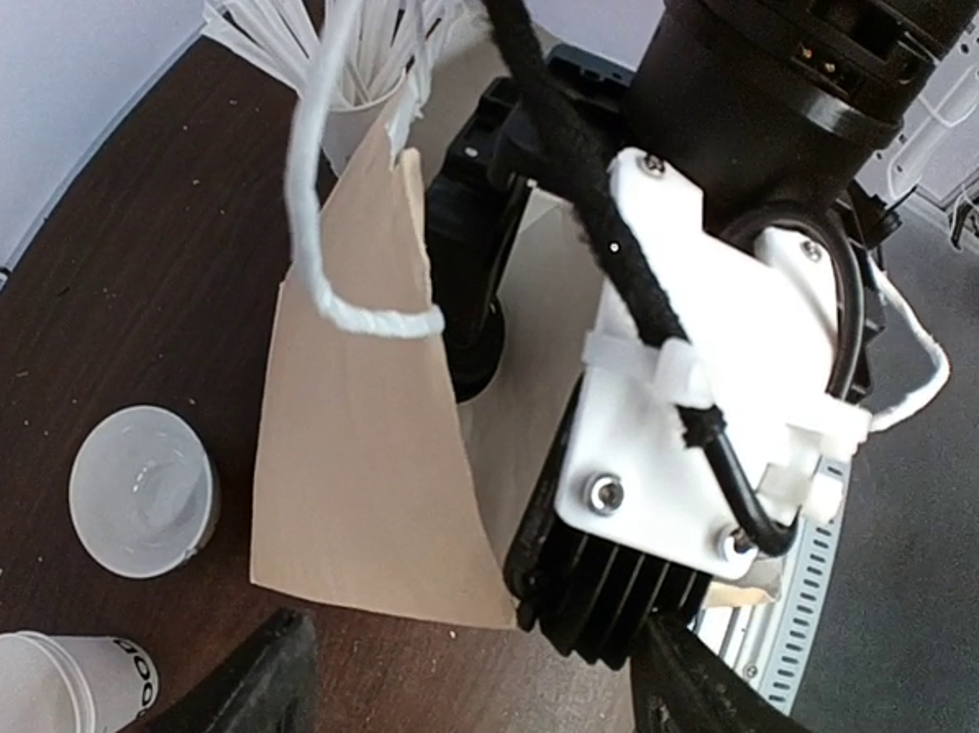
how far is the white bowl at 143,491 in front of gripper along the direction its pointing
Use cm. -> Approx. 21.7 cm.
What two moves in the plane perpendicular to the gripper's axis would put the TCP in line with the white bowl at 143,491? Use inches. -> 9.7 in to the left and 6.0 in down.
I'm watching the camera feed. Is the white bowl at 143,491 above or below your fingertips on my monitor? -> Above.
